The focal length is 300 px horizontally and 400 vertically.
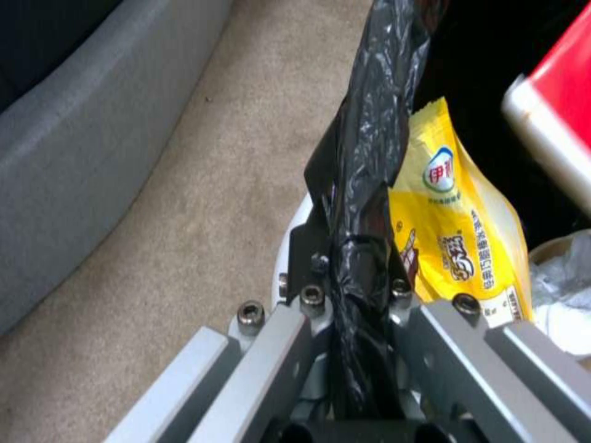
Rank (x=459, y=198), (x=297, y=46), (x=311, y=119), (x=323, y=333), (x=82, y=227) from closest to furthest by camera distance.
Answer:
(x=323, y=333), (x=459, y=198), (x=82, y=227), (x=311, y=119), (x=297, y=46)

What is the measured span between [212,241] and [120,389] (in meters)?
0.189

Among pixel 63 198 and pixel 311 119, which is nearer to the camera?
pixel 63 198

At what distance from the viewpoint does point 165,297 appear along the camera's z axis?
16.93 inches

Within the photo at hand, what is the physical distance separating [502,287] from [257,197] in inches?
15.68

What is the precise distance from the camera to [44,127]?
303 mm

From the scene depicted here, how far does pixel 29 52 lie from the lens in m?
0.303

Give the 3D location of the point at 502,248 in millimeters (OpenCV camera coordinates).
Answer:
(99, 9, 142)

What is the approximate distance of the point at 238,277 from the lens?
452mm

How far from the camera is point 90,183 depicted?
1.222 ft

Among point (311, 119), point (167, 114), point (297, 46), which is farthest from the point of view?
point (297, 46)

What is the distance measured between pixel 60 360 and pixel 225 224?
0.828 ft

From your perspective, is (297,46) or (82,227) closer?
(82,227)

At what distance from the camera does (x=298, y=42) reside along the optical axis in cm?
68.0

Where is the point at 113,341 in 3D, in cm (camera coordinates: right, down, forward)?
(-24.4, 11.9, 40.2)

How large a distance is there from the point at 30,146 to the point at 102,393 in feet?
0.771

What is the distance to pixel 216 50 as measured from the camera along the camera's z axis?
64.2 centimetres

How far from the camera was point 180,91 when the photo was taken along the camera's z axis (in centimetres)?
52.1

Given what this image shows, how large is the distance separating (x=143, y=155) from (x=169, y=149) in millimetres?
69

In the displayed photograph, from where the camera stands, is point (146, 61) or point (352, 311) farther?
point (146, 61)

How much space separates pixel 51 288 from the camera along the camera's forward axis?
404 millimetres

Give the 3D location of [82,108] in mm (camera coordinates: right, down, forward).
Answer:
(-233, -94, 326)

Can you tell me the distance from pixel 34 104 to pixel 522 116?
0.410 meters
